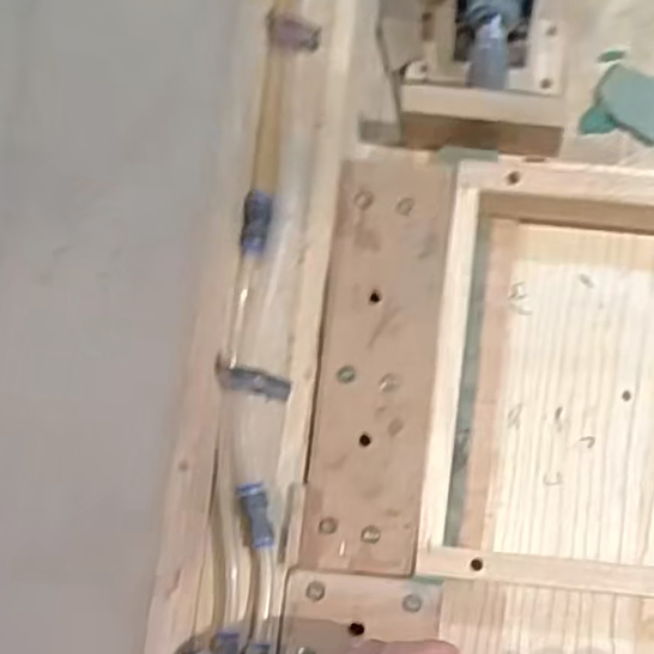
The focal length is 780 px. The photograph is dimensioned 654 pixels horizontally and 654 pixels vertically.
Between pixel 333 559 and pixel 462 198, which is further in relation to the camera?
pixel 462 198

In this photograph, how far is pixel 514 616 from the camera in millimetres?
529

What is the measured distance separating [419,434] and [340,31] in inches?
11.17

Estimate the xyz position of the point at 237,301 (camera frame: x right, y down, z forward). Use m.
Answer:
(-0.054, -0.013, 0.538)

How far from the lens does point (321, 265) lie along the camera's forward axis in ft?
1.822

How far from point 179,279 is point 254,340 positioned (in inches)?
2.64

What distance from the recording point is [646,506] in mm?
534

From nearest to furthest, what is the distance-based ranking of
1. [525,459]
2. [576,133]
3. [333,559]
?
[333,559], [525,459], [576,133]

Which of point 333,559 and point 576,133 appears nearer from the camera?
point 333,559

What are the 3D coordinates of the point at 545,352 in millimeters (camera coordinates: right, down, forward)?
(166, 20, 575)

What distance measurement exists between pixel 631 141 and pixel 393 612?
414 mm

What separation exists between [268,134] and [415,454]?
9.15 inches

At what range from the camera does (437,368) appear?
1.748 feet

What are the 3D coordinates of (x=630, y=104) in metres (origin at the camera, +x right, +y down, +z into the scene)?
(0.245, -0.175, 0.628)

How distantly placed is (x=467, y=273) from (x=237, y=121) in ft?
0.593

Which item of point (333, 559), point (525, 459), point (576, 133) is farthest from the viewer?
point (576, 133)

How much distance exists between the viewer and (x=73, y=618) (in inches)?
17.48

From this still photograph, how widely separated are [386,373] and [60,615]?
245 mm

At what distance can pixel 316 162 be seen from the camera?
570mm

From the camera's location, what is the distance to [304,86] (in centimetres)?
58.2

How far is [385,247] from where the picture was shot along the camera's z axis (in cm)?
56.0

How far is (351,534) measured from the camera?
50.9 cm
